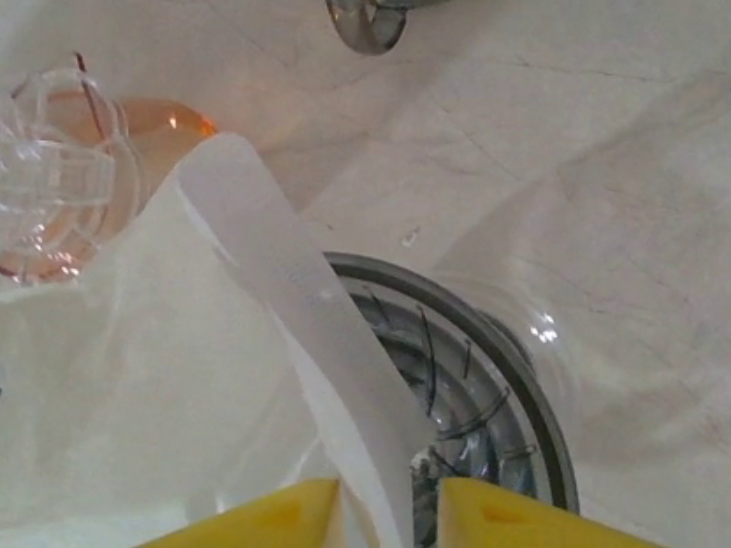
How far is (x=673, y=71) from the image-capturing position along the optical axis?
0.282 metres

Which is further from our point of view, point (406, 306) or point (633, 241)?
point (633, 241)

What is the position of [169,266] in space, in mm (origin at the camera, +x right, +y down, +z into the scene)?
(-35, -1, 125)

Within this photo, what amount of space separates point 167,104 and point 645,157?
9.10 inches

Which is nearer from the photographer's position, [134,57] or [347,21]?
[347,21]

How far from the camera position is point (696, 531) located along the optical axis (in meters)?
0.276

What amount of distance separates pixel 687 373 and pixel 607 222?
0.069 metres

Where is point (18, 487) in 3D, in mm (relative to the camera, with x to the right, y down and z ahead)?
(-64, 39, 128)

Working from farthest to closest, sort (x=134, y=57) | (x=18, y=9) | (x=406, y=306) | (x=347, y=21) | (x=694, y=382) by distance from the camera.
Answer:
(x=18, y=9) > (x=134, y=57) > (x=694, y=382) > (x=347, y=21) > (x=406, y=306)

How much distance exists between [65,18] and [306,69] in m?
0.148

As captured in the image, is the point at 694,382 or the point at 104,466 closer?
the point at 104,466

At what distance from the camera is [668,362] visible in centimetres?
28.1

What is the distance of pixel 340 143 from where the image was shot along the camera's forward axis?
1.068 feet

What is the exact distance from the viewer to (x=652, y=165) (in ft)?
0.931

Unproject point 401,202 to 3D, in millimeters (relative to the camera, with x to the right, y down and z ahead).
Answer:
(17, -33, 316)

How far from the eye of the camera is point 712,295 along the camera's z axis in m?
0.276

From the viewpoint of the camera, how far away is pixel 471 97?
12.09 inches

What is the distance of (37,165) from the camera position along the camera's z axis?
0.195 m

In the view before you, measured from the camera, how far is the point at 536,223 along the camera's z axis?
298mm

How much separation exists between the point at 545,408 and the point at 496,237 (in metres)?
0.175

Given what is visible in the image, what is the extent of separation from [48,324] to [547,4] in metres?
0.257

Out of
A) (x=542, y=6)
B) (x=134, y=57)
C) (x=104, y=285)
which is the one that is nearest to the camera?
(x=104, y=285)

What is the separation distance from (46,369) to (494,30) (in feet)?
0.818
